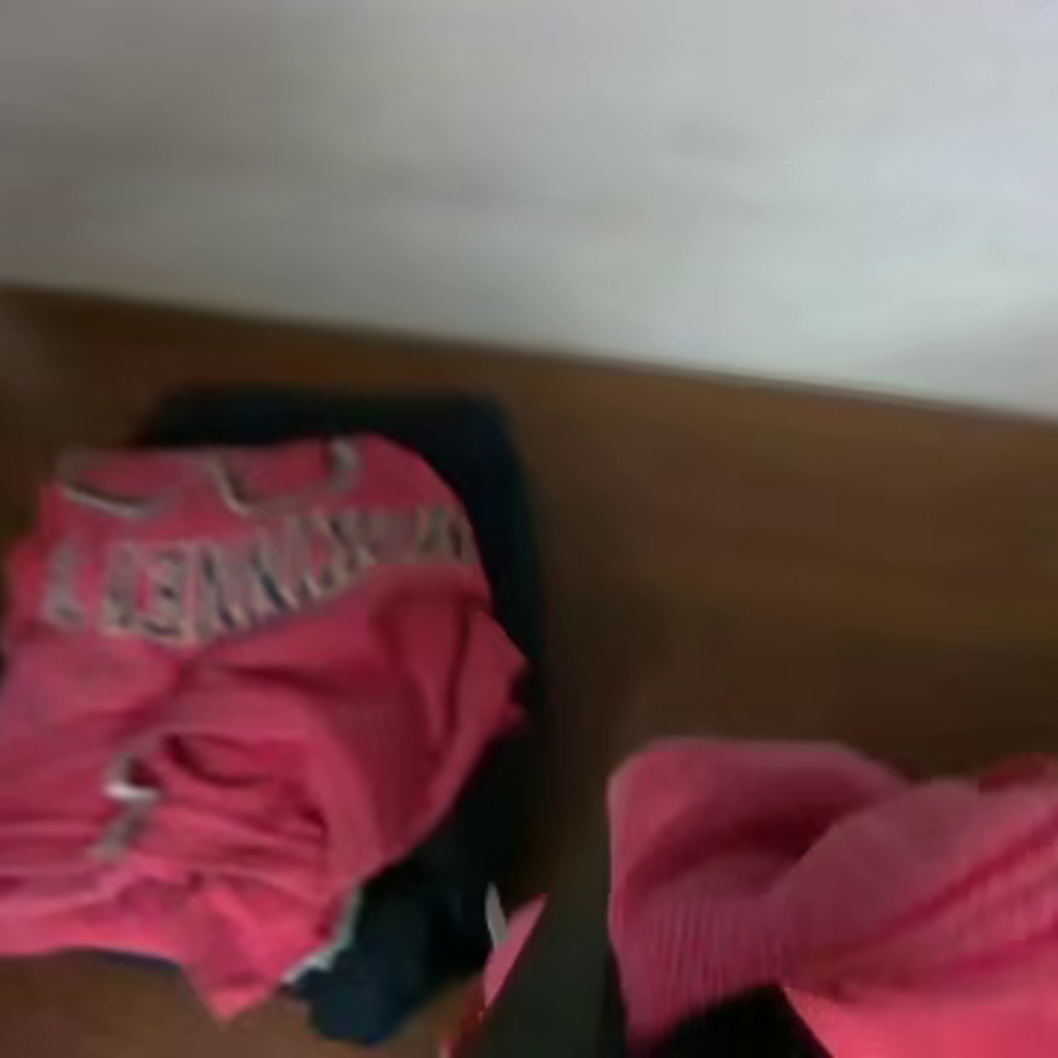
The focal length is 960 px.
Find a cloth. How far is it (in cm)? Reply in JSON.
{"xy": [242, 721], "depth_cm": 38.5}
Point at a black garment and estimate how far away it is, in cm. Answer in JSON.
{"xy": [418, 950], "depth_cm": 38.3}
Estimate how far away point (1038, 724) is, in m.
0.479
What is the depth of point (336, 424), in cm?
51.7
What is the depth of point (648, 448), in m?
0.564
